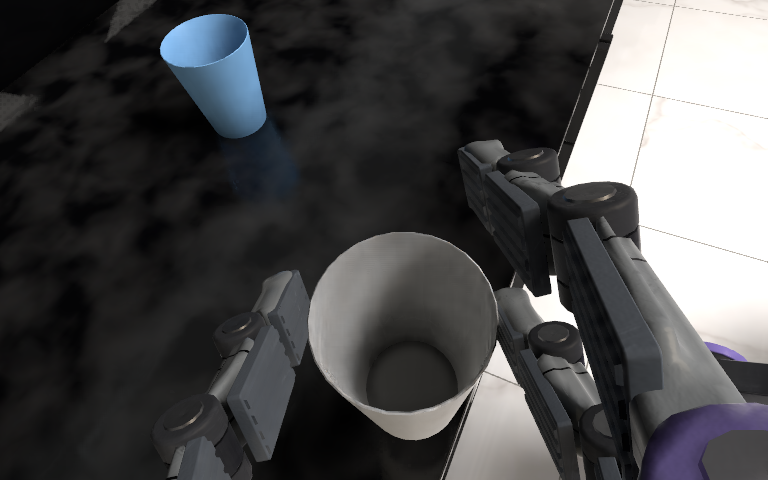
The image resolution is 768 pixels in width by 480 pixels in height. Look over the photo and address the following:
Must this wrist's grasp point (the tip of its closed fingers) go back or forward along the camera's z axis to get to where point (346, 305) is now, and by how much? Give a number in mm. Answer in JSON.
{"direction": "forward", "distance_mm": 42}

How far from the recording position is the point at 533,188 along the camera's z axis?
0.094 metres

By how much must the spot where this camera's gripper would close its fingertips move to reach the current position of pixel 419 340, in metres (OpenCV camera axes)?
(0.015, 0.032, 0.086)

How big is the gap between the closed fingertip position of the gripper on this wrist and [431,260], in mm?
42

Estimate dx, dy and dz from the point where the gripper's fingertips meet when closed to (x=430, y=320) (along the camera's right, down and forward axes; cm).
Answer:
(1.9, 1.9, 6.9)

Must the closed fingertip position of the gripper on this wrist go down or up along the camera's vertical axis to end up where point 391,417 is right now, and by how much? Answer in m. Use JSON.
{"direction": "down", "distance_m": 0.037}

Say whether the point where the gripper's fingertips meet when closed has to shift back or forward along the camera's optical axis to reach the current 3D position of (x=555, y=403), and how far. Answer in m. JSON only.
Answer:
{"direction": "back", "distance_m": 0.034}

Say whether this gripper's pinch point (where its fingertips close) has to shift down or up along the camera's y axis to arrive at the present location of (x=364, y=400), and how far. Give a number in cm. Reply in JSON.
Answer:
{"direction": "down", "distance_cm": 5.4}

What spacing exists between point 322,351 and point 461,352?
71mm

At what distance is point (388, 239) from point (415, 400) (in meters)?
0.086

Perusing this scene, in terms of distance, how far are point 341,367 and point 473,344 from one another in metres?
0.054

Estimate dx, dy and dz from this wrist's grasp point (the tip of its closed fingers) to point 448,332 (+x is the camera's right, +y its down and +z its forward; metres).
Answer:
(0.027, 0.024, 0.065)

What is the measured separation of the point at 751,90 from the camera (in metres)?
1.595

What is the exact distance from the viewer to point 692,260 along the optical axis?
1.260m

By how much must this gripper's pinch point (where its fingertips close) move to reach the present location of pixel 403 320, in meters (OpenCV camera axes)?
(0.007, 0.020, 0.074)

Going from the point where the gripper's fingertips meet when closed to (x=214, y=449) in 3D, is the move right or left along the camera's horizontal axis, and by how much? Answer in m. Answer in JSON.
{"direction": "left", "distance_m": 0.037}

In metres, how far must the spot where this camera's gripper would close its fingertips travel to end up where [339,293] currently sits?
0.040

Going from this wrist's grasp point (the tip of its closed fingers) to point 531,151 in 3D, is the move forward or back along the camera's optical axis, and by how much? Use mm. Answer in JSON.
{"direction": "back", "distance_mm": 30}

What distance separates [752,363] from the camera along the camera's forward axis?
23.41 inches

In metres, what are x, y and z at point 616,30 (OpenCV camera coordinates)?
(0.930, -0.838, 1.840)
